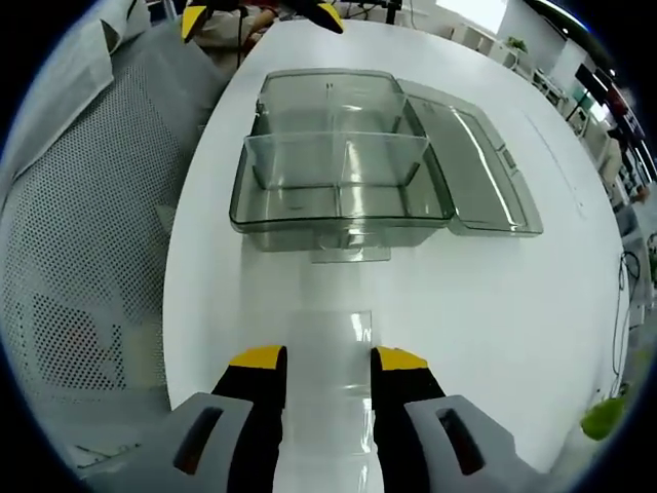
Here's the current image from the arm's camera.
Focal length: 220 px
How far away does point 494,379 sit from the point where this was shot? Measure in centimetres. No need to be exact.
11

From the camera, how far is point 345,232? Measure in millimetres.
100

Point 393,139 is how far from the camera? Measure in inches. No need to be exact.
4

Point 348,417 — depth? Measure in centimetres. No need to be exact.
11

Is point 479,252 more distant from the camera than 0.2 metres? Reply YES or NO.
NO

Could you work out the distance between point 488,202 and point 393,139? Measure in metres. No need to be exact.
0.09

